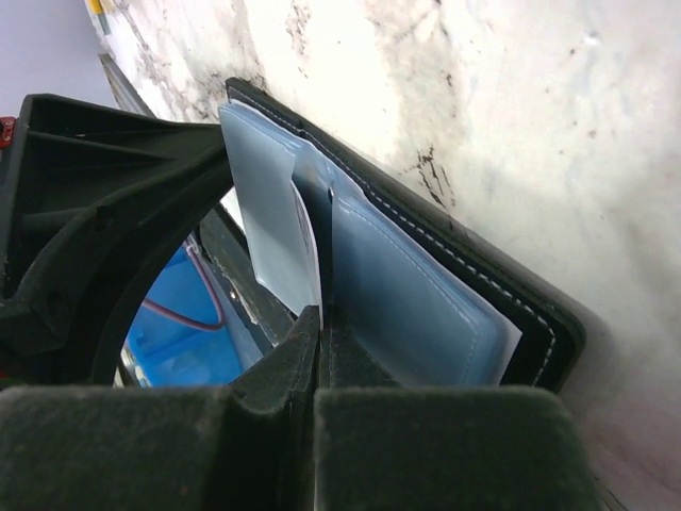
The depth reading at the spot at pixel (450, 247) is 8.8 cm.
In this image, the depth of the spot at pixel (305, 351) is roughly 9.7 cm.
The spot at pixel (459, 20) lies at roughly 7.0 cm from the camera.
